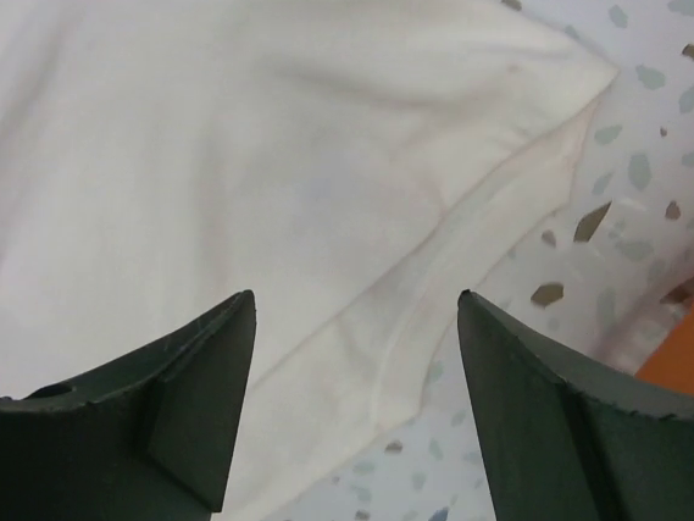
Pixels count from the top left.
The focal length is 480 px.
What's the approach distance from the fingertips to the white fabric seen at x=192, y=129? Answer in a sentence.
The fingertips would come level with the white fabric seen at x=192, y=129 after a forward move of 0.106 m.
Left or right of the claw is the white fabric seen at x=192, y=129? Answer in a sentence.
To reach the white fabric seen at x=192, y=129, the hand has to go left.
